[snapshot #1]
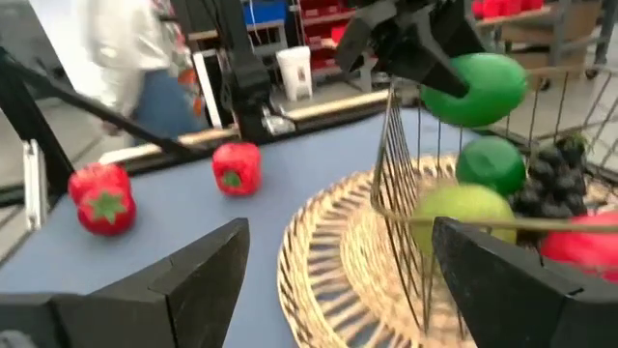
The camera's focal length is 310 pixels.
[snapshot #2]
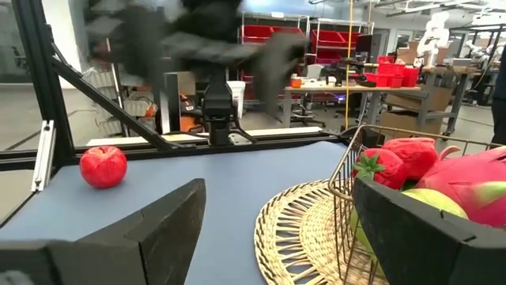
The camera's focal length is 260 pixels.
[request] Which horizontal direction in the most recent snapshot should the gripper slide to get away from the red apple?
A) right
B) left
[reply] A) right
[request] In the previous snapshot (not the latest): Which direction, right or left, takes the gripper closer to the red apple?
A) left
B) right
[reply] B) right
